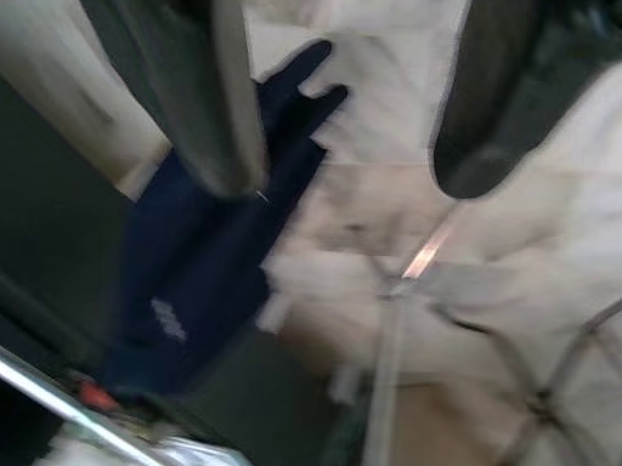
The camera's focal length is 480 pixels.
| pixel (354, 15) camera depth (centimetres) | 94.6 |
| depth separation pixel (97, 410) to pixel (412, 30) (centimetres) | 40.5 |
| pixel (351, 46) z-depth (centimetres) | 98.8 |
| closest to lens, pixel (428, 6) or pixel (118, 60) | pixel (118, 60) |
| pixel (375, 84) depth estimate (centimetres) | 102.2 |
